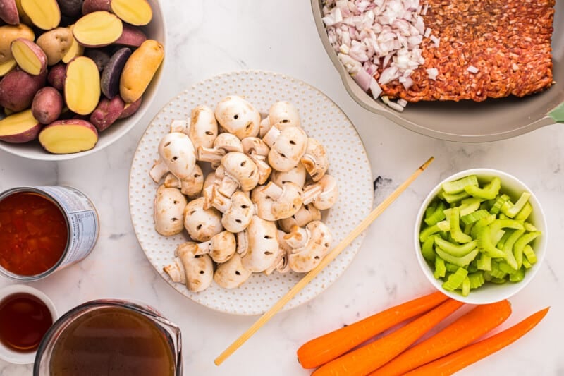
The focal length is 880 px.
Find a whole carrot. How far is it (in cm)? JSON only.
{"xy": [362, 330], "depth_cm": 82.7}
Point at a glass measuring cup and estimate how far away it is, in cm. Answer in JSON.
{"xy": [111, 341], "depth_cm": 74.4}
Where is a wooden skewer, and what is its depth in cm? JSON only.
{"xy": [319, 267], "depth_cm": 79.7}
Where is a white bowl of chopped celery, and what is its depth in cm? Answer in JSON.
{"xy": [480, 236], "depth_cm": 77.0}
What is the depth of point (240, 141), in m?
0.787
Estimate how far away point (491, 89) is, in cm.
78.2
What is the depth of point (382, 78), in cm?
78.2
